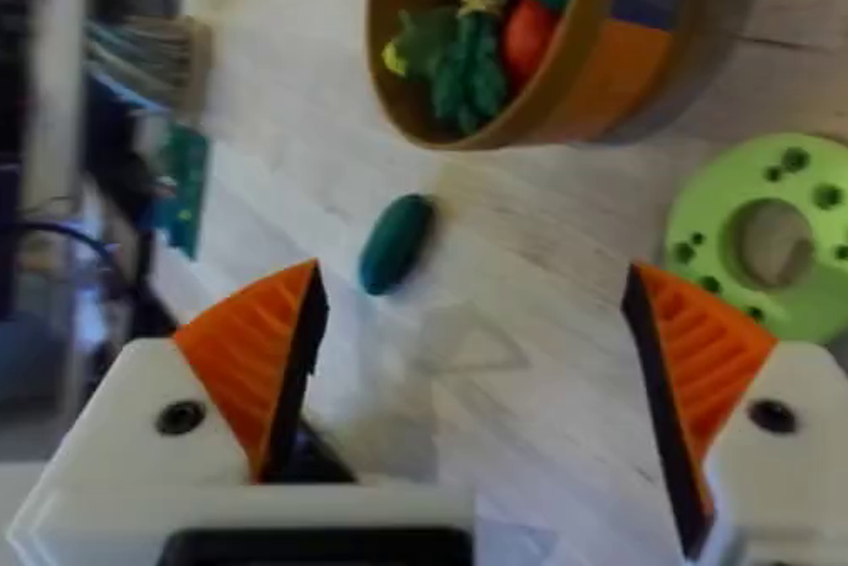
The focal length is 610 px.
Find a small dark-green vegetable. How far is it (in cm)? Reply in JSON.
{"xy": [395, 241], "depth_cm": 42.8}
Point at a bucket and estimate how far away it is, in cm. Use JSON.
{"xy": [627, 62], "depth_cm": 25.9}
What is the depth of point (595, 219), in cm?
34.0
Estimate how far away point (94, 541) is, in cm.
10.5
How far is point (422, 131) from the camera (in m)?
0.308
